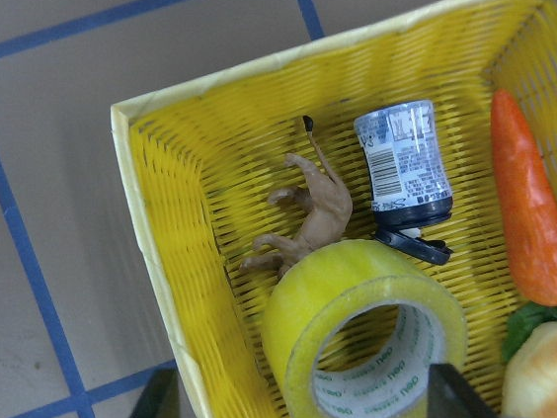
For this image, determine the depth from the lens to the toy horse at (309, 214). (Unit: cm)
about 28.8 cm
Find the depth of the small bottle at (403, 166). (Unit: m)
about 0.271 m
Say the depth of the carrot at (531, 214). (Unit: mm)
about 286 mm
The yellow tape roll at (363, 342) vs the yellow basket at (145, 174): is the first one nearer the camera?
no
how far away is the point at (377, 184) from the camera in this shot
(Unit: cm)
about 28.2 cm
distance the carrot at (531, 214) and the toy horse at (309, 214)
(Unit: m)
about 0.136 m
